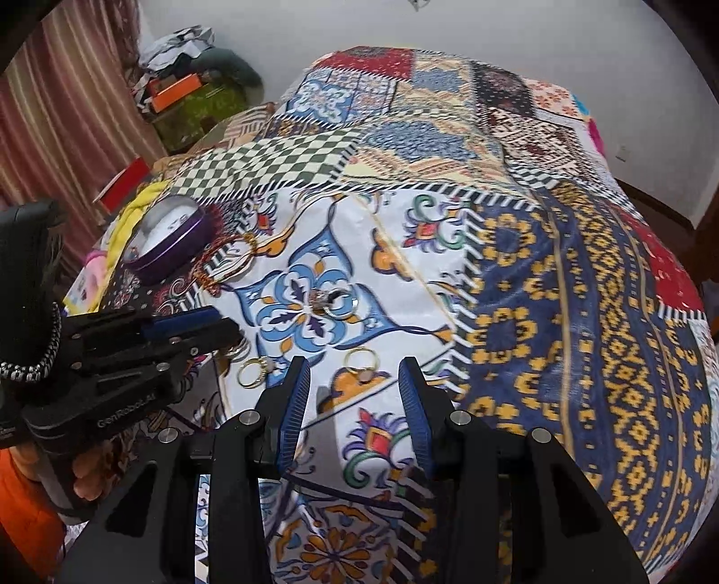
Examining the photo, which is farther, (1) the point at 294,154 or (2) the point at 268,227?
(1) the point at 294,154

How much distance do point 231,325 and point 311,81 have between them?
56.4cm

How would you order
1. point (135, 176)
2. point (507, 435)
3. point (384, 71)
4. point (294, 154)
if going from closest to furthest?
point (507, 435) → point (294, 154) → point (384, 71) → point (135, 176)

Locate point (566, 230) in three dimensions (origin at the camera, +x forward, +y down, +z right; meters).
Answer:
(0.143, -0.045, 0.148)

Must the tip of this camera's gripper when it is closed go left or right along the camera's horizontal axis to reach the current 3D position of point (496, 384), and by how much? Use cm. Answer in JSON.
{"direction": "right", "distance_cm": 6.7}

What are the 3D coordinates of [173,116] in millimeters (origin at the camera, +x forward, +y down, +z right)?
(1065, -1004, -982)

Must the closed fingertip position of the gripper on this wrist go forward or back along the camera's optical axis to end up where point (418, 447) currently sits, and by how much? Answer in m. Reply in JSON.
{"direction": "back", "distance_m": 0.051}

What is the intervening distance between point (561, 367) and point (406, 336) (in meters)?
0.091

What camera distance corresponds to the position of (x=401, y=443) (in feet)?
0.407

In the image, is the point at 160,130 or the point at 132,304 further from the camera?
the point at 160,130

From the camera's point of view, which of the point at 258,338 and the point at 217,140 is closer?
the point at 258,338

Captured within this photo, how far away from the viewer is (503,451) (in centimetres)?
6.2

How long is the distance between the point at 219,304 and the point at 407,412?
15.5 centimetres

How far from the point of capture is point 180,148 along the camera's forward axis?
4.261 feet

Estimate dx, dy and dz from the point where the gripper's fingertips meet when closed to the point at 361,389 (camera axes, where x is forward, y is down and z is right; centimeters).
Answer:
(1.6, 1.4, 0.5)

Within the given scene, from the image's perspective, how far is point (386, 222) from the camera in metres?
0.186

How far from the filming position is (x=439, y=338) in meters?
0.158

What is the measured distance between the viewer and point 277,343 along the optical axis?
0.168m

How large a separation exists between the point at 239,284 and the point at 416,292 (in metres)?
0.129

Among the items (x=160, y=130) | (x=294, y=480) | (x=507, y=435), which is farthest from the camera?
(x=160, y=130)

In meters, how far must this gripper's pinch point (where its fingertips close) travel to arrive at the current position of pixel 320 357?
0.036

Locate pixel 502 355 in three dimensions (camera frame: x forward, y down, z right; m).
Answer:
(0.131, 0.031, 0.082)

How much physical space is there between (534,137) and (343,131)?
0.386 metres

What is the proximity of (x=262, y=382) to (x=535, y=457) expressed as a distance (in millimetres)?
143

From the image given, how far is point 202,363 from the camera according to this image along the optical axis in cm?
16.6

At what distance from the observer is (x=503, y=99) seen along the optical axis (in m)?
0.409

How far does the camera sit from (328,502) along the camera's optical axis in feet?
0.362
